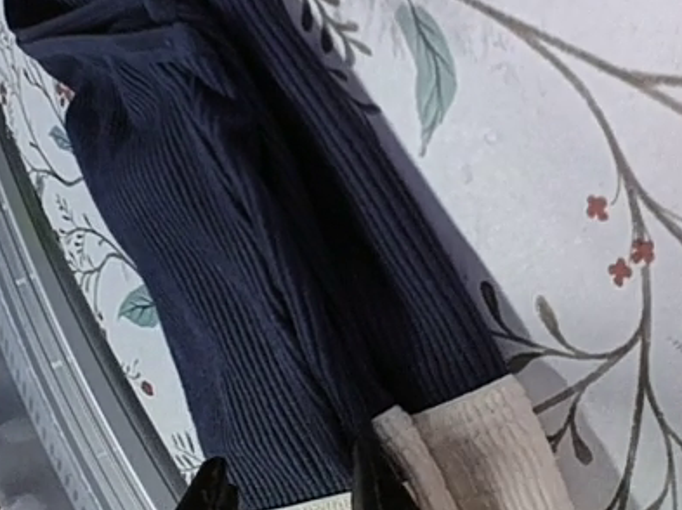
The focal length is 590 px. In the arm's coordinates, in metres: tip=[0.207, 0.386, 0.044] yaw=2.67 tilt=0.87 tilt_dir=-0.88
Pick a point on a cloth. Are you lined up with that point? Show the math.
Cloth: at (320, 314)
Spot straight below the gripper: (336, 455)
Gap right in the image ≈ -0.008 m
Gap up in the image ≈ 0.026 m
Image right, in the arm's axes = (cos(yaw), sin(yaw)) = (cos(2.67), sin(2.67)) = (-0.891, 0.454)
Image up, in the arm's axes = (-sin(yaw), cos(yaw)) = (-0.454, -0.891)
Move = gap right * image right + gap up * image up = -0.008 * (-0.891, 0.454) + 0.026 * (-0.454, -0.891) = (-0.005, -0.027) m
New position = tip + move = (0.207, 0.386) + (-0.005, -0.027) = (0.202, 0.359) m
Distance to move = sqrt((-0.005)^2 + (-0.027)^2) = 0.027 m
Lined up (within 0.02 m)? 0.027 >= 0.02, so no
